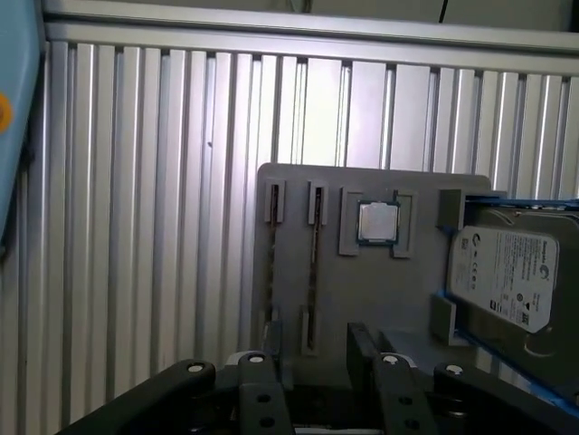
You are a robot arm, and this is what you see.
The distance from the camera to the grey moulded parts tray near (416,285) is 31 centimetres.
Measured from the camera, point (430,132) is 32 centimetres away.
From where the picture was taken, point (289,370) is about 31 centimetres away.
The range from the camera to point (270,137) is 31 centimetres.
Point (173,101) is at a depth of 31 centimetres.
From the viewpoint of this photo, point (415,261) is 31 centimetres away.
